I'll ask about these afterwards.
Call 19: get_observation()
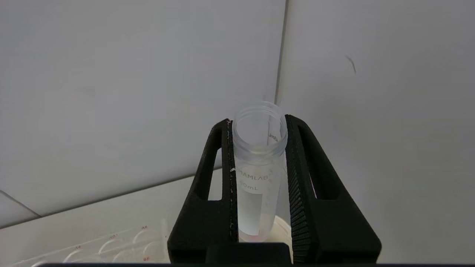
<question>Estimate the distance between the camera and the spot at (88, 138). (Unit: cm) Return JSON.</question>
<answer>{"result_cm": 31.0}</answer>
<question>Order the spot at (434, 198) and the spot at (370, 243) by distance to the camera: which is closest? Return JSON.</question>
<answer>{"result": "spot at (370, 243)"}</answer>
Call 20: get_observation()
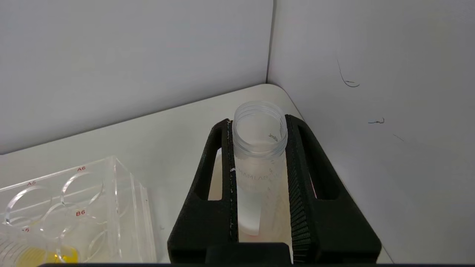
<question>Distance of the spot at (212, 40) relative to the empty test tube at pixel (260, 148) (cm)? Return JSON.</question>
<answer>{"result_cm": 18.1}</answer>
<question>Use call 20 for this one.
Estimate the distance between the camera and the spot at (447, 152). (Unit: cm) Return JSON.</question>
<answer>{"result_cm": 13.4}</answer>
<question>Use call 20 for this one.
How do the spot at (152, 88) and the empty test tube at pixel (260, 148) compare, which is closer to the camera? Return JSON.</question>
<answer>{"result": "empty test tube at pixel (260, 148)"}</answer>
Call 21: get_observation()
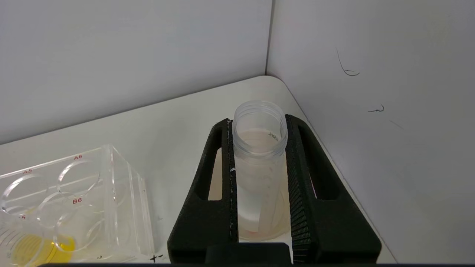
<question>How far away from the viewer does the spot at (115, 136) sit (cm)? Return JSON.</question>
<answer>{"result_cm": 28.3}</answer>
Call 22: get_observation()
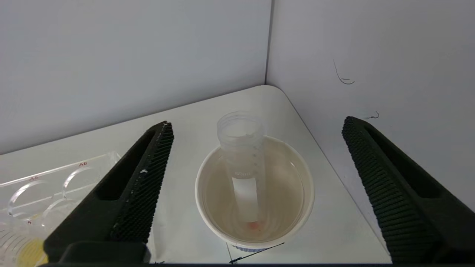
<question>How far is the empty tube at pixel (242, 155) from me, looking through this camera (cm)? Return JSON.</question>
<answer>{"result_cm": 17.5}</answer>
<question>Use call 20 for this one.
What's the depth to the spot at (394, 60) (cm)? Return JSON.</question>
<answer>{"result_cm": 14.8}</answer>
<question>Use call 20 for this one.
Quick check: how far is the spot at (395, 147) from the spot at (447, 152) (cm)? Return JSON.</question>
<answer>{"result_cm": 3.6}</answer>
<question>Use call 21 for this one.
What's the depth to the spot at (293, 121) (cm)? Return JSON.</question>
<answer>{"result_cm": 15.6}</answer>
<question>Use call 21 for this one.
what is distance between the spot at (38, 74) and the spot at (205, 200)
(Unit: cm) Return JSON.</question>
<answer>{"result_cm": 24.7}</answer>
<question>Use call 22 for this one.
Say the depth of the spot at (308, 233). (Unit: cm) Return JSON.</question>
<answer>{"result_cm": 22.7}</answer>
